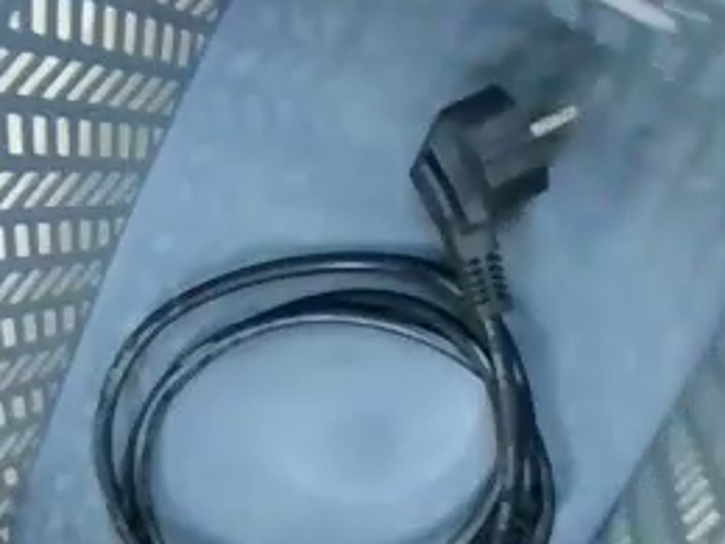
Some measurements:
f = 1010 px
If I'm looking through this camera, how far away is point (433, 539) (cm)? Round it. Say it as you would aloud. Thirty-five centimetres
From where this photo was taken, how far away is point (698, 179) (cm)? Round it. Say it as you would aloud. Thirty-one centimetres
Can you estimate how far point (433, 539) is from point (255, 104) (cm)? Round it. Say it as you would aloud. Seventeen centimetres
Quick one: depth of point (626, 90) (cm)? Round it. Say it as you would aloud. Thirty-two centimetres
What's the depth to point (416, 364) (cm)? Round it. Say it as you would aloud. Thirty-four centimetres
Estimate how far from the lens point (255, 104) is. In cm, please. Round it. Say it as you would aloud. Thirty-five centimetres
